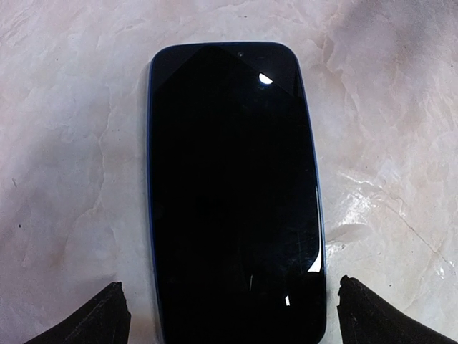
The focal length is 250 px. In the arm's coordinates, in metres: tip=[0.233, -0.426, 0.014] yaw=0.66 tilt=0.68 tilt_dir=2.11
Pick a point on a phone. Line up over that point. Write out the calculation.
Phone: at (236, 209)
Where the gripper would land: (232, 297)
Error right in the picture ≈ 0.002 m
Error up in the picture ≈ 0.037 m
Picture right, in the arm's axes = (cos(yaw), sin(yaw)) = (cos(0.66), sin(0.66)) = (0.790, 0.613)
Picture up, in the arm's axes = (-sin(yaw), cos(yaw)) = (-0.613, 0.790)
Move = error right × picture right + error up × picture up = 0.002 × (0.790, 0.613) + 0.037 × (-0.613, 0.790) = (-0.021, 0.030) m
New position = tip + move = (0.233, -0.426) + (-0.021, 0.030) = (0.212, -0.396) m
Distance to move = √((-0.021)² + 0.030²) = 0.037 m
Lined up already (within 0.02 m)? 0.037 ≥ 0.02, so no
